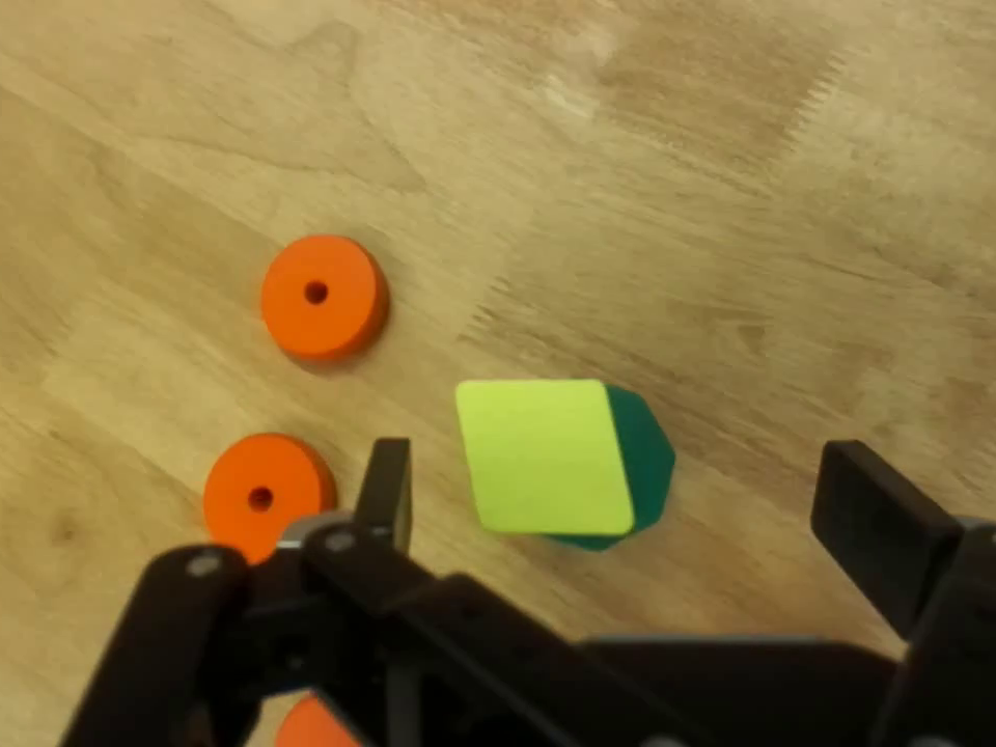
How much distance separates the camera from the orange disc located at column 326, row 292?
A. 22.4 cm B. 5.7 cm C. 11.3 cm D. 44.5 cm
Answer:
A. 22.4 cm
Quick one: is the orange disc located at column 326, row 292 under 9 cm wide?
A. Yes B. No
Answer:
A. Yes
